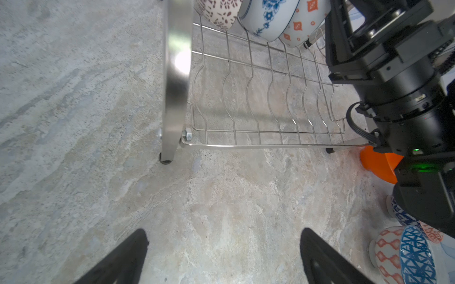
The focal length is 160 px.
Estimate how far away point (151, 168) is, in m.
0.181
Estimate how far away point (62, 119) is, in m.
0.157
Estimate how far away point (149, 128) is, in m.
0.189
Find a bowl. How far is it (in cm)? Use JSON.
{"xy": [264, 17], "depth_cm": 17.5}
